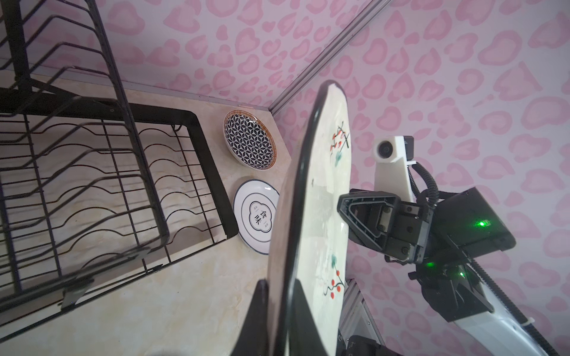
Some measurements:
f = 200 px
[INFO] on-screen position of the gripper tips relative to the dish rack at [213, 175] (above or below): Below.
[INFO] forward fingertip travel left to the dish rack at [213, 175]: 34 centimeters.
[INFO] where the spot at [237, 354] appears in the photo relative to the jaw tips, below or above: Below.
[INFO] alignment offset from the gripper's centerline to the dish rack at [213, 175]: 14 centimeters left / 11 centimeters down.
